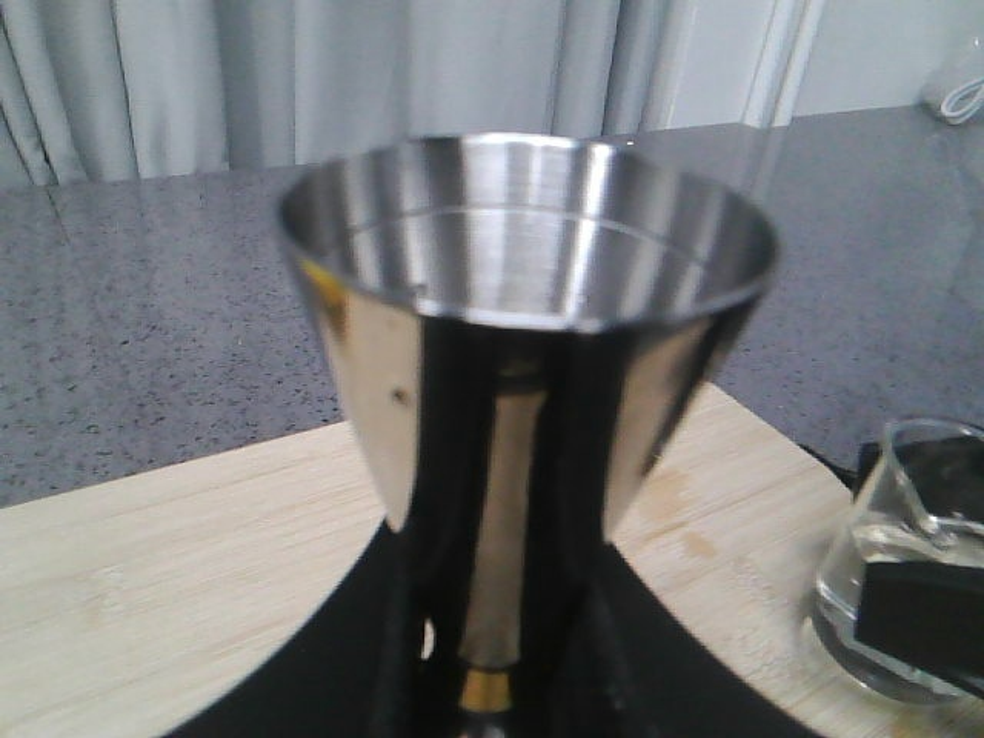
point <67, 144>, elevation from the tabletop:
0.028 meters
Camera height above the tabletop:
0.171 meters
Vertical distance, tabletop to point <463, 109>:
0.042 meters
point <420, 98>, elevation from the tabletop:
0.050 meters
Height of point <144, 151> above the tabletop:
0.019 meters
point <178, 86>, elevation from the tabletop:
0.063 meters
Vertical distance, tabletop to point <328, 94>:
0.058 meters
